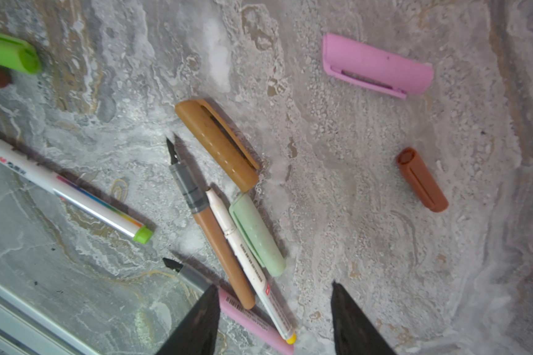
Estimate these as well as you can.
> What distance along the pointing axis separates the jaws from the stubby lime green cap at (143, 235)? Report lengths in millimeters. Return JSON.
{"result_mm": 44}
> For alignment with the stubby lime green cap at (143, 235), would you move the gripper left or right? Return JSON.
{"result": "left"}
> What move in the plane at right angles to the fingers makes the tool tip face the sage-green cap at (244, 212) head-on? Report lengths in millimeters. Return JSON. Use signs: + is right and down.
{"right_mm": -17, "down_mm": -11}
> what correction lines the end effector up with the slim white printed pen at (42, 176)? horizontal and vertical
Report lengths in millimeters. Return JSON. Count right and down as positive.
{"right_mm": -136, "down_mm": -33}
